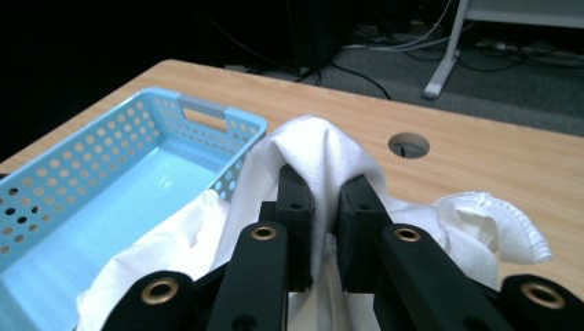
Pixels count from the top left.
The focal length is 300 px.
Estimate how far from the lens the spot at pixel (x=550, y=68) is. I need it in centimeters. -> 154.1 centimeters.
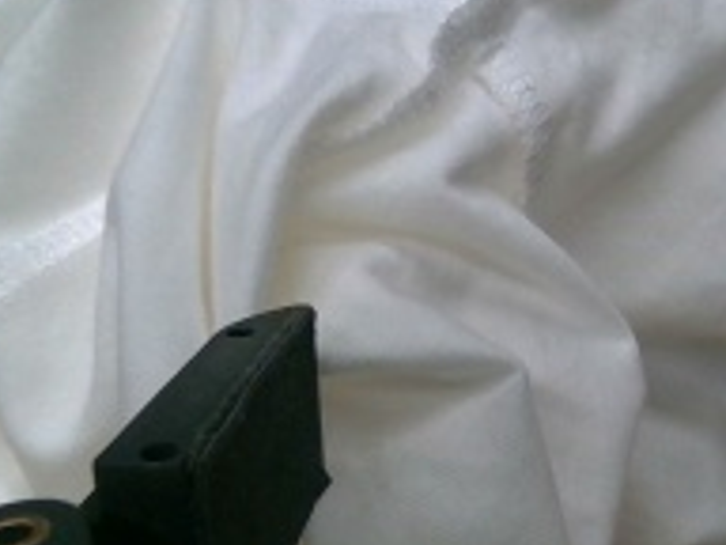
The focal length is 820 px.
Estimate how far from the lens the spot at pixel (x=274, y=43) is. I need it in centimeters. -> 12.7 centimeters.
